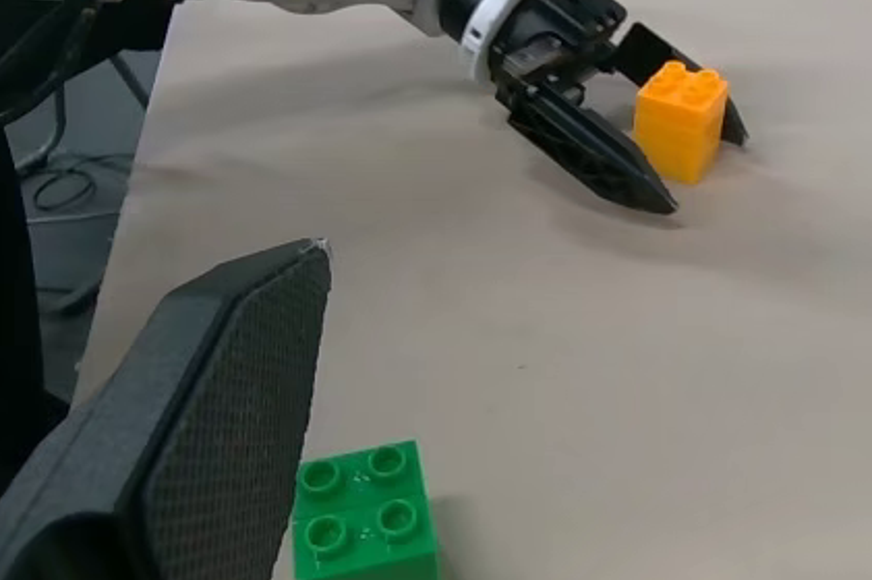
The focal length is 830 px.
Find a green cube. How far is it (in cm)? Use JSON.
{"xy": [369, 543], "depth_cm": 17.6}
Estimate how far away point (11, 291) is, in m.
0.86
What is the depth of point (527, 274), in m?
0.30
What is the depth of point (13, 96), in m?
0.31
